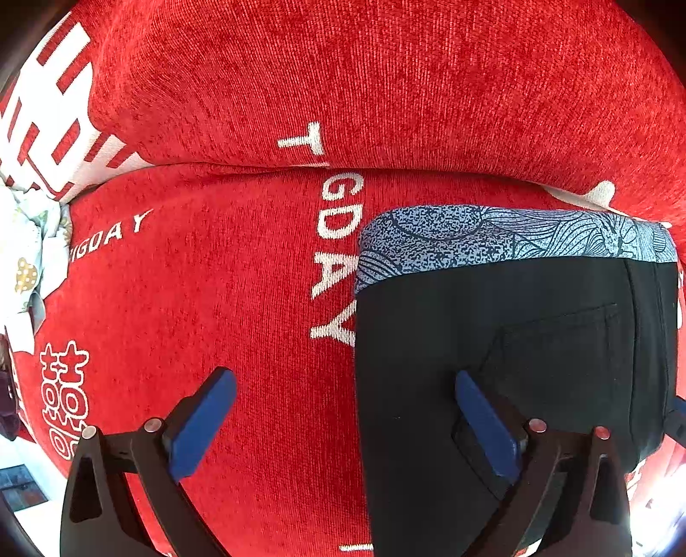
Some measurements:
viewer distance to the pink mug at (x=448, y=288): no pink mug in this image
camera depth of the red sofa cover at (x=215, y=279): 0.215 m
